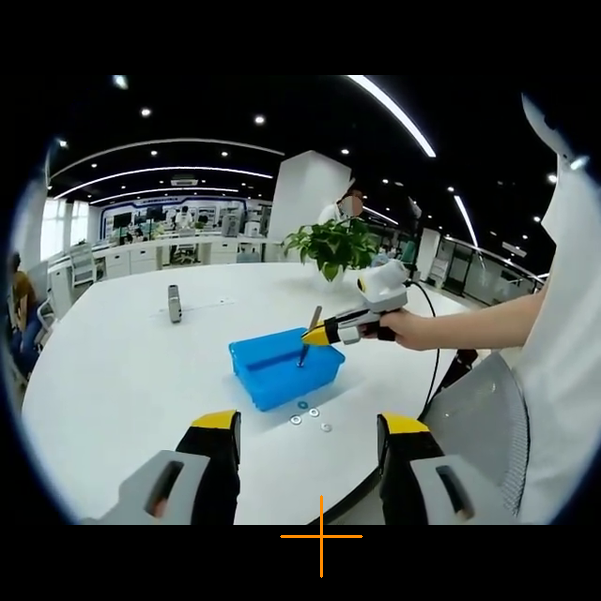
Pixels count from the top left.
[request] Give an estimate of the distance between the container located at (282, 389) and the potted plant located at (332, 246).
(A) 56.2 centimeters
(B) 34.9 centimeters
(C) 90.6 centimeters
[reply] A
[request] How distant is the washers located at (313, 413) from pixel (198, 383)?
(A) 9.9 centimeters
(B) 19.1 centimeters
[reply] B
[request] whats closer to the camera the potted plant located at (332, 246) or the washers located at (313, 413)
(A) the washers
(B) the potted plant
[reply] A
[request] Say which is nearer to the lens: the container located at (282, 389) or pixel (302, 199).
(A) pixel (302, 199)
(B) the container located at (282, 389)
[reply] B
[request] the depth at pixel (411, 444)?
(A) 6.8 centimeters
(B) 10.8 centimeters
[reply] A
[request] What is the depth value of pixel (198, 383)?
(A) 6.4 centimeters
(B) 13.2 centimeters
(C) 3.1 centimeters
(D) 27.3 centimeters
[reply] D
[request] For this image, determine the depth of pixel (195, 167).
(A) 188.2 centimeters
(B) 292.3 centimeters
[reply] B
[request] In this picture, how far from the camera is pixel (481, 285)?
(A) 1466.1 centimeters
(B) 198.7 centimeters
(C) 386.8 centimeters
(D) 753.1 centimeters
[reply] C
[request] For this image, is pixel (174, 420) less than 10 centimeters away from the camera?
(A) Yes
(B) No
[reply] B
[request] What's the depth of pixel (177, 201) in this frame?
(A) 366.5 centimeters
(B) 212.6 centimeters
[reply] A
